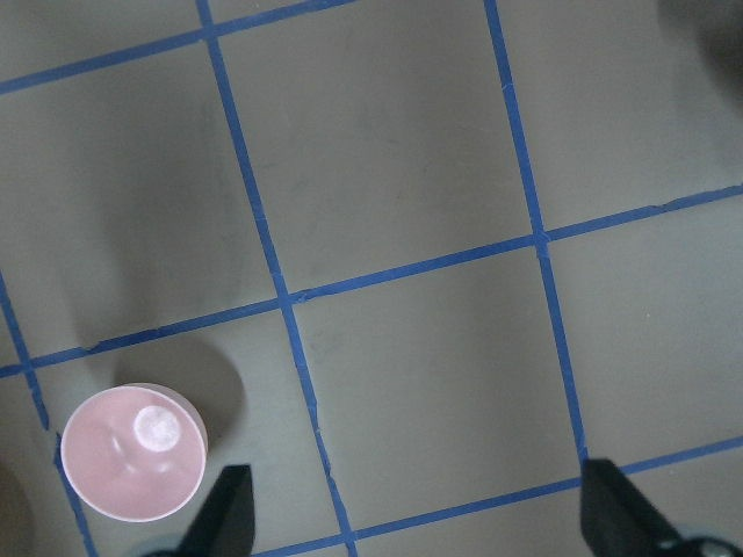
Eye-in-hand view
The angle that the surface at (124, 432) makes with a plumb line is 86 degrees.
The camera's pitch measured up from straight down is 8 degrees.
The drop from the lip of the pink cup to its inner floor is 0.054 m.
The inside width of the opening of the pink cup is 0.111 m.
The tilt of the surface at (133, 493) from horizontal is 76 degrees.
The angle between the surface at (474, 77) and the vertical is 90 degrees.
